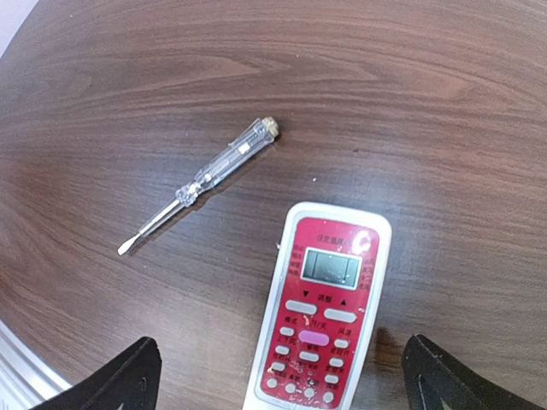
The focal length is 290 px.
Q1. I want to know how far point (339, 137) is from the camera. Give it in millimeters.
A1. 167 millimeters

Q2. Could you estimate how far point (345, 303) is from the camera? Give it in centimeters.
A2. 13.0 centimeters

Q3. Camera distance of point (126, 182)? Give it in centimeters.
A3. 19.1 centimeters

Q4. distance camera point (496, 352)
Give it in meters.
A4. 0.118 meters

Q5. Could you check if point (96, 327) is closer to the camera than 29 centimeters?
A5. yes

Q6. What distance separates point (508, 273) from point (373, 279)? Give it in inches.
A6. 3.5 inches

